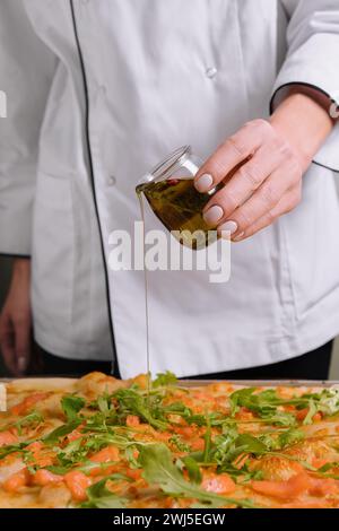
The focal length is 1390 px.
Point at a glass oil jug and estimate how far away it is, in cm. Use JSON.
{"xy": [180, 198], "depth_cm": 101.0}
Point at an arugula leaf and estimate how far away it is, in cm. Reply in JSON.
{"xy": [175, 479], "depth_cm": 89.3}
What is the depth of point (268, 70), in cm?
118.7
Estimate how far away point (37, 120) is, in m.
1.340
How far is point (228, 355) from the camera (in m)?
1.250
